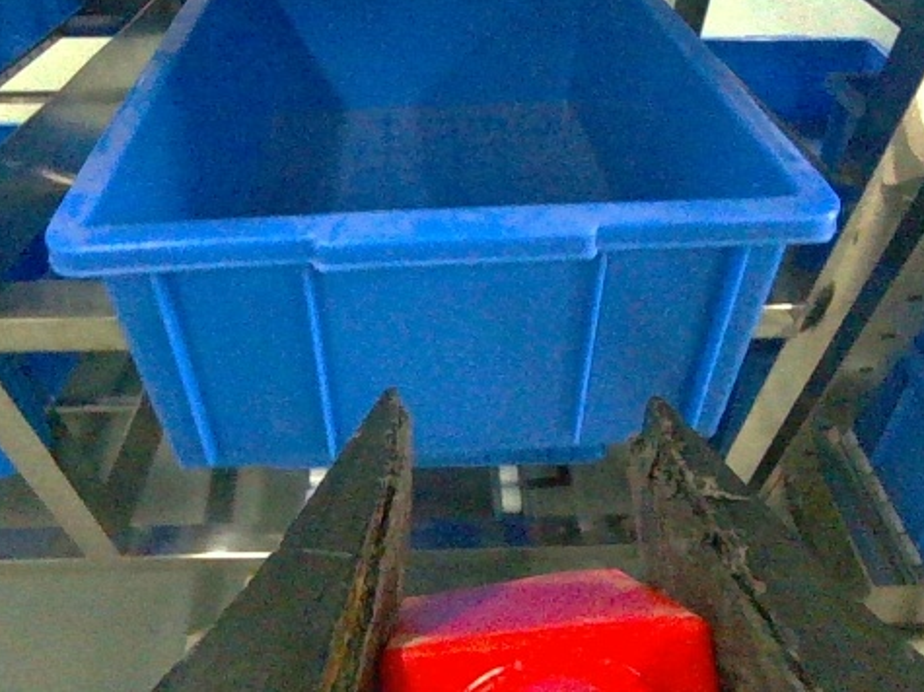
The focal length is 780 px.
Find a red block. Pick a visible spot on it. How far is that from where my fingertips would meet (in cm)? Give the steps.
Where the fingertips would meet: pixel (519, 415), depth ≈ 10.1 cm
Red block: pixel (553, 636), depth ≈ 6.9 cm
Ahead = object depth − fingertip depth = 6.9 − 10.1 = -3.2 cm
Right of the fingertips ≈ 0.0 cm
Down from the fingertips ≈ 1.3 cm
Total distance = √(ahead² + right² + down²) = √((-3.2)² + 0.0² + 1.3²) = 3.5 cm
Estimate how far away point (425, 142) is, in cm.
75.5
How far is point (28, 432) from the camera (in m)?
0.68
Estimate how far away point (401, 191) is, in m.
0.69
